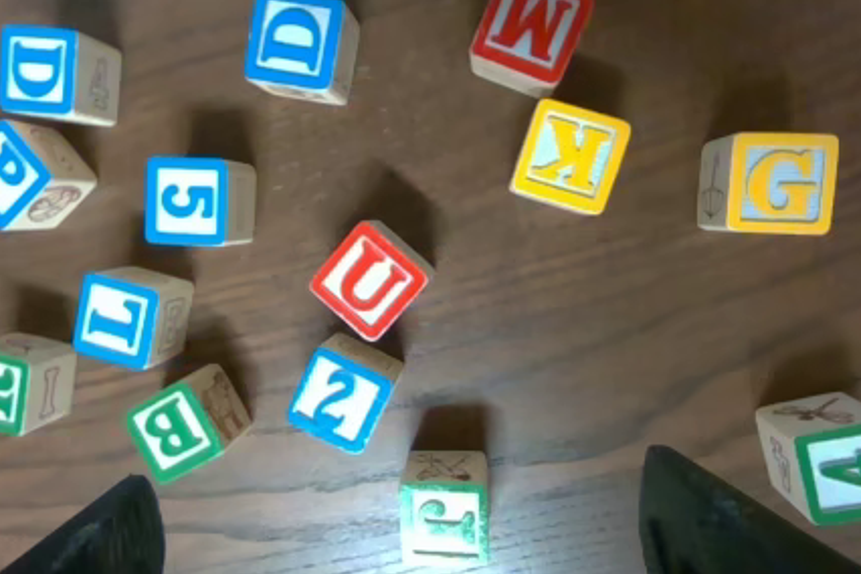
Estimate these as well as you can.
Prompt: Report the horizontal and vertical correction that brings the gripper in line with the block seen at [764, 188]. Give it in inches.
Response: right: 4.6 inches and up: 0.5 inches

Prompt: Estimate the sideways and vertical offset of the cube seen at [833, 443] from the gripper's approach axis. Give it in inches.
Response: right: 5.6 inches and down: 2.3 inches

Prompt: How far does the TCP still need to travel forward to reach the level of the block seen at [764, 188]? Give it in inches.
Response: 4.8 inches

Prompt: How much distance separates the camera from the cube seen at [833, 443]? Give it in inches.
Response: 8.0 inches

